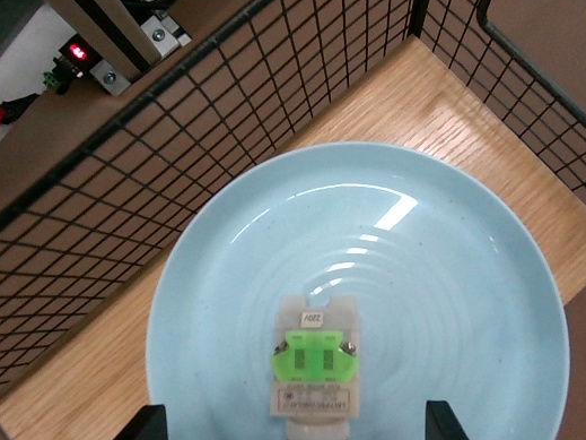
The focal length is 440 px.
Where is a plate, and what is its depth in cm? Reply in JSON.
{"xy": [381, 224], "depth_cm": 21.6}
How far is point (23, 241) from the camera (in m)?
0.144
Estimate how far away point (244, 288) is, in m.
0.214
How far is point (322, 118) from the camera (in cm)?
22.6
